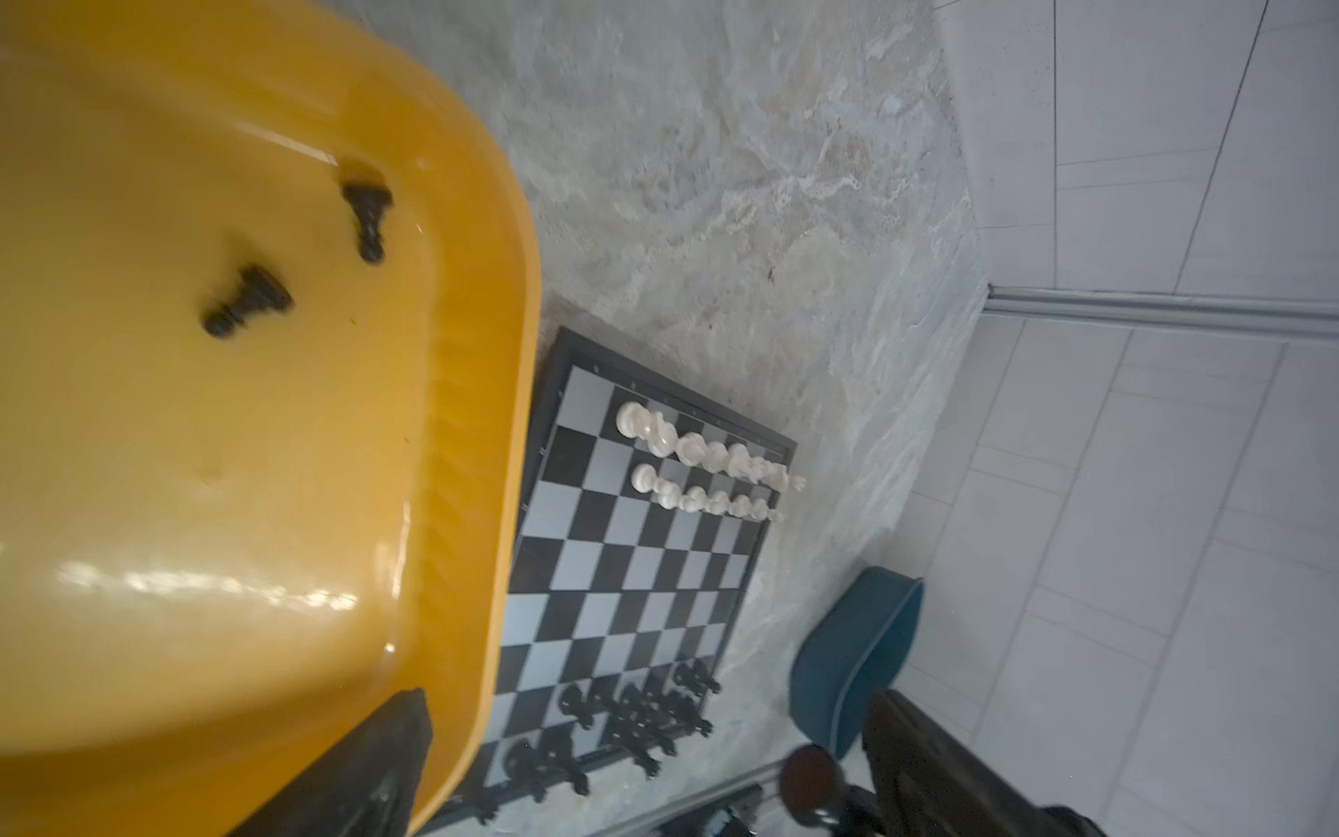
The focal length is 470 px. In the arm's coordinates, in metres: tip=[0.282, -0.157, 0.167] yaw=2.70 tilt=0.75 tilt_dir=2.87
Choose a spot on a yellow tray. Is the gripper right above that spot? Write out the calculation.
Yellow tray: at (258, 492)
Spot straight below the gripper: (394, 476)
Gap right in the picture: about -0.045 m
Gap up in the picture: about 0.007 m, ignoring height (the point only appears below the landing spot because of the viewpoint)
Picture right, in the arm's axes = (cos(yaw), sin(yaw)) = (cos(2.70), sin(2.70)) = (-0.904, 0.427)
Picture up, in the arm's axes = (-sin(yaw), cos(yaw)) = (-0.427, -0.904)
Move = gap right * picture right + gap up * picture up = -0.045 * (-0.904, 0.427) + 0.007 * (-0.427, -0.904) = (0.038, -0.026) m
Goal = tip + move = (0.282, -0.157) + (0.038, -0.026) = (0.320, -0.183) m
Distance to move = sqrt(0.038^2 + (-0.026)^2) = 0.046 m
Lined up (within 0.02 m)? 0.046 >= 0.02, so no
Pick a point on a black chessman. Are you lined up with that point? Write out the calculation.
Black chessman: at (560, 742)
Spot straight below the gripper: (394, 476)
Gap right in the picture: about 0.058 m
Gap up in the picture: about -0.174 m
Picture right, in the arm's axes = (cos(yaw), sin(yaw)) = (cos(2.70), sin(2.70)) = (-0.904, 0.427)
Picture up, in the arm's axes = (-sin(yaw), cos(yaw)) = (-0.427, -0.904)
Move = gap right * picture right + gap up * picture up = 0.058 * (-0.904, 0.427) + (-0.174) * (-0.427, -0.904) = (0.022, 0.182) m
Goal = tip + move = (0.282, -0.157) + (0.022, 0.182) = (0.304, 0.025) m
Distance to move = sqrt(0.022^2 + 0.182^2) = 0.183 m
Lined up (within 0.02 m)? 0.183 >= 0.02, so no
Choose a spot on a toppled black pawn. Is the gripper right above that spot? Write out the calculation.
Toppled black pawn: at (262, 294)
Spot straight below the gripper: (394, 476)
Gap right in the picture: about -0.031 m
Gap up in the picture: about 0.072 m
Picture right, in the arm's axes = (cos(yaw), sin(yaw)) = (cos(2.70), sin(2.70)) = (-0.904, 0.427)
Picture up, in the arm's axes = (-sin(yaw), cos(yaw)) = (-0.427, -0.904)
Move = gap right * picture right + gap up * picture up = -0.031 * (-0.904, 0.427) + 0.072 * (-0.427, -0.904) = (-0.003, -0.078) m
Goal = tip + move = (0.282, -0.157) + (-0.003, -0.078) = (0.279, -0.235) m
Distance to move = sqrt((-0.003)^2 + (-0.078)^2) = 0.078 m
Lined up (within 0.02 m)? 0.078 >= 0.02, so no
